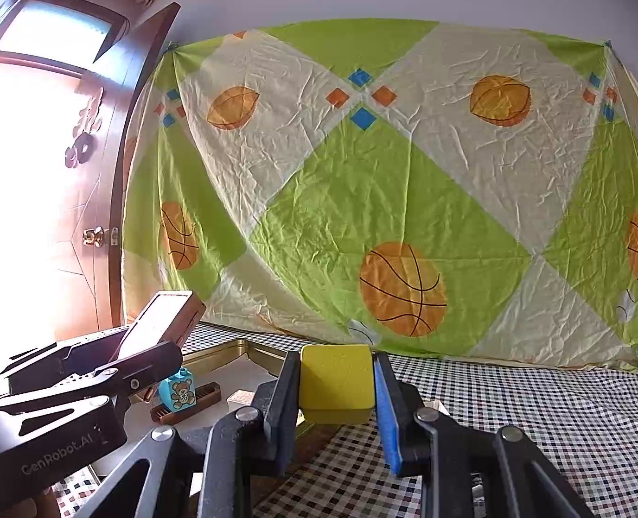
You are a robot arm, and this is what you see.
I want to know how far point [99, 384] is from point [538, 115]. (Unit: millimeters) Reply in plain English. Measured point to point, point [99, 384] and point [538, 115] are 668 mm apart.
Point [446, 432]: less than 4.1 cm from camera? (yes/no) No.
